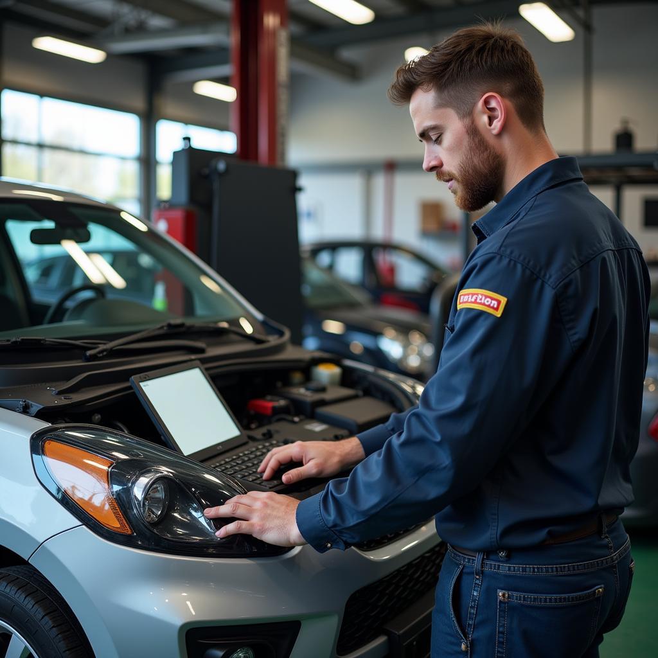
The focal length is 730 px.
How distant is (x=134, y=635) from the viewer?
1.37m

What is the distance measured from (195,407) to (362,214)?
13.5 metres

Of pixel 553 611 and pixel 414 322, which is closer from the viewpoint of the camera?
pixel 553 611

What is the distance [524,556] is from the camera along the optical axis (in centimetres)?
125

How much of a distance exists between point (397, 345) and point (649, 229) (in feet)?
26.1

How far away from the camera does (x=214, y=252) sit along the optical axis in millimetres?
4066

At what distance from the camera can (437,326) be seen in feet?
11.2

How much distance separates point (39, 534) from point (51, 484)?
10 centimetres

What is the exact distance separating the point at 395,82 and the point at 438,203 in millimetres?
12844

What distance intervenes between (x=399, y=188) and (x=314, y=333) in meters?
9.70

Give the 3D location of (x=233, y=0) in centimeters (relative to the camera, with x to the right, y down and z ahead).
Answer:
(-69, -236, 521)

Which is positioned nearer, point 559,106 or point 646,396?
point 646,396

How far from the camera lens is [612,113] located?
11977 millimetres

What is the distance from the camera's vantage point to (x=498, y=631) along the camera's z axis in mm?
1257

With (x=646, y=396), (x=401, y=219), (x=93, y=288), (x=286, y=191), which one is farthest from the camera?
(x=401, y=219)

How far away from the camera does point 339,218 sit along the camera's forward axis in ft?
50.7

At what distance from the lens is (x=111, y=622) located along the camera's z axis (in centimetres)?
138

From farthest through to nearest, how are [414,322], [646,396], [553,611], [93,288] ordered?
1. [414,322]
2. [646,396]
3. [93,288]
4. [553,611]

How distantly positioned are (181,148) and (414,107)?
113 inches

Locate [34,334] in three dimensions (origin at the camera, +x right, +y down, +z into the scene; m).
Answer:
(-0.86, 0.02, 2.11)

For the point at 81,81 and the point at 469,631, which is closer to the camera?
the point at 469,631

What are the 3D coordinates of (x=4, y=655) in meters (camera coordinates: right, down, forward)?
(-0.70, 0.71, 1.58)

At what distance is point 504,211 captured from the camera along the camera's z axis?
1311 mm
